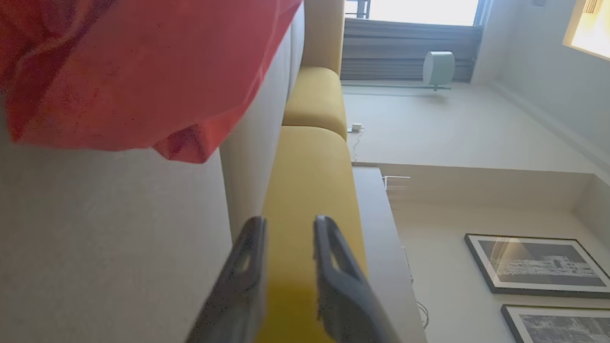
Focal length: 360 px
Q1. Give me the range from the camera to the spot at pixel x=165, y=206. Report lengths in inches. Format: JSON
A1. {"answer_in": 10.7}

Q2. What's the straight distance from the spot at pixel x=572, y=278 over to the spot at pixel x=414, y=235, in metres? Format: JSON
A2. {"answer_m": 0.756}

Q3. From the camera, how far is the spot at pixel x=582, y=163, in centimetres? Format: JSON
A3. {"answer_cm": 230.0}

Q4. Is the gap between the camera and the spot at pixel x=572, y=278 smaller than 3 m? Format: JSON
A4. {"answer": true}

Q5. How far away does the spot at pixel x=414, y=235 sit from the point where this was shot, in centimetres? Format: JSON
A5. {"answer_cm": 202.2}

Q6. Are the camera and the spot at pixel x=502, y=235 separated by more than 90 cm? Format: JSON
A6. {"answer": true}

